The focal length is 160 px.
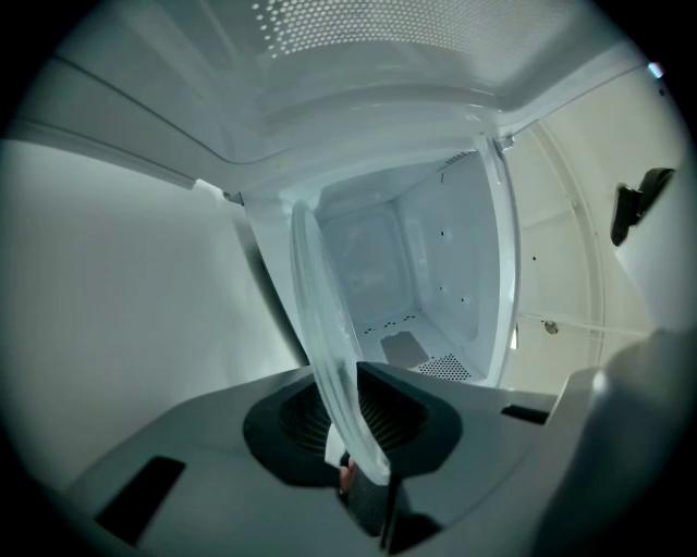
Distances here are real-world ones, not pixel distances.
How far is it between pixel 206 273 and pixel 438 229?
295 mm

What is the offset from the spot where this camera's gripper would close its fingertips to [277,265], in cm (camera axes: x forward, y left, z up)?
(0.7, 5.9, 6.5)

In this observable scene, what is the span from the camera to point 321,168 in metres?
0.099

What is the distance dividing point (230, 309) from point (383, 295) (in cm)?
34.2

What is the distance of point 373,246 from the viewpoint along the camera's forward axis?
362 mm

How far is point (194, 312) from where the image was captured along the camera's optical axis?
67 mm

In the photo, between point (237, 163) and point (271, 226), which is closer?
point (237, 163)

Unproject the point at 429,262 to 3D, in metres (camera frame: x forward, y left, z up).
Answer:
(0.308, -0.168, 0.037)

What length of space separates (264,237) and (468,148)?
7.31 inches

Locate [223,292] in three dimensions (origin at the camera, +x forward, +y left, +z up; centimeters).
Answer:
(9.3, 8.0, -0.7)

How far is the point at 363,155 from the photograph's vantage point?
0.096 meters

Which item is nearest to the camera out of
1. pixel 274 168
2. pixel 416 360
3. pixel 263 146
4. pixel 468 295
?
pixel 263 146

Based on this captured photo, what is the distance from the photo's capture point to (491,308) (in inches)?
5.86

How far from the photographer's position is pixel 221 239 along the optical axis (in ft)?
0.332

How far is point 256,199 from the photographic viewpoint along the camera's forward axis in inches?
4.07

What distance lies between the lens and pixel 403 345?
0.303 metres

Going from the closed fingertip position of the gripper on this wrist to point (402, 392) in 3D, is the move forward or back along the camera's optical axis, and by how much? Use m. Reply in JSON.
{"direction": "back", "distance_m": 0.051}

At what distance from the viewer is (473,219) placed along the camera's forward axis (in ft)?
0.465

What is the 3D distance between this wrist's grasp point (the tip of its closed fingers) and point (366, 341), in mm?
261

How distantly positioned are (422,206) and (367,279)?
0.197 metres

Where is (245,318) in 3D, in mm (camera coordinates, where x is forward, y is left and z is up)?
(107, 73, -27)

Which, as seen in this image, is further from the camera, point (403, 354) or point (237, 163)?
point (403, 354)

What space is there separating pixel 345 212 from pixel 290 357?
28.9 centimetres

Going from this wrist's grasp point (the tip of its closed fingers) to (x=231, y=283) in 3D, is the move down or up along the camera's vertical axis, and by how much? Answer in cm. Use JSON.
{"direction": "up", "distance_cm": 5.2}

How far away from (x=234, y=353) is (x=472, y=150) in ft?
0.792

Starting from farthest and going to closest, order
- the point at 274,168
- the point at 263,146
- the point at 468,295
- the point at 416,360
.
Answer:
the point at 416,360 → the point at 468,295 → the point at 274,168 → the point at 263,146

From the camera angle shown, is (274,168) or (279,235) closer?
(274,168)
